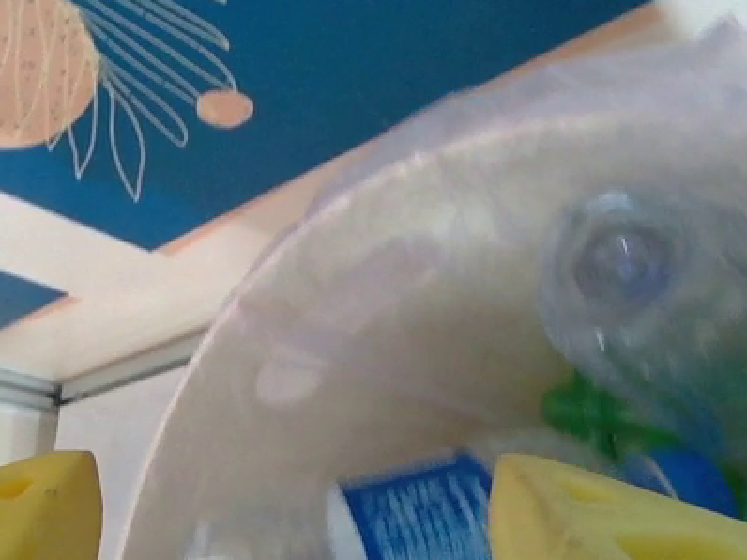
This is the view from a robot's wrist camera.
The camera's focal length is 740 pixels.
Q1. If grasping right here misses the bottle at (670, 303), should the retry be further to the left or right in the camera view?
A1. right

Q2. To set a sponge in the same half of the image as the bottle at (670, 303), should the robot put it in the left or right half?
A2. right

